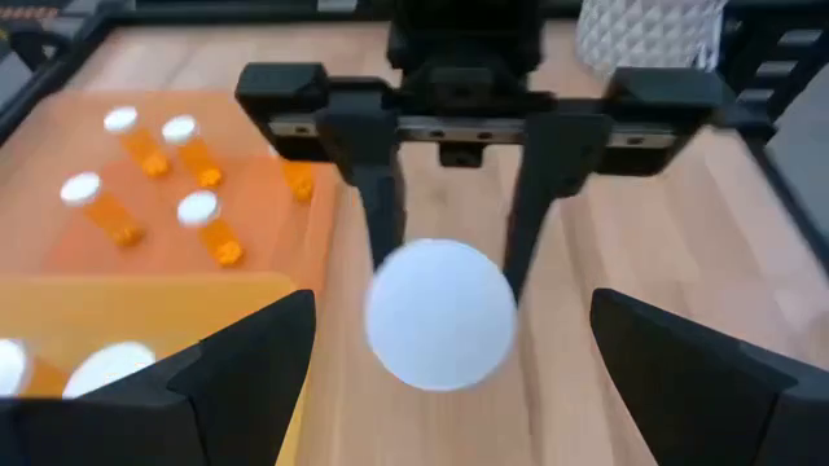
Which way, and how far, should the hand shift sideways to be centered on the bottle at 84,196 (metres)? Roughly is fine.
It's 0.25 m left.
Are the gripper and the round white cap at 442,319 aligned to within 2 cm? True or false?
True.
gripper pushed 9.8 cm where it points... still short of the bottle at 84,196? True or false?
True.
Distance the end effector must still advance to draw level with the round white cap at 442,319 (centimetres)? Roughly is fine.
About 1 cm.
